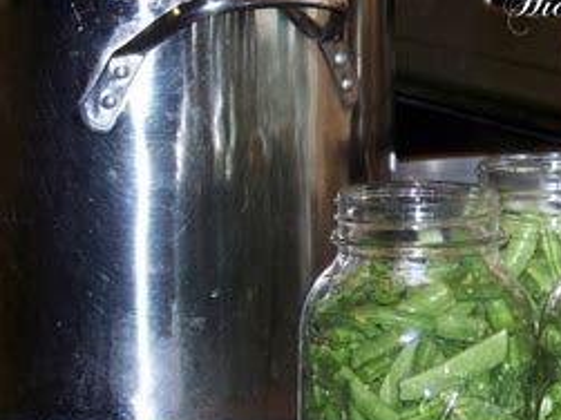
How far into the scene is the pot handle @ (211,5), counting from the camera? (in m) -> 1.58
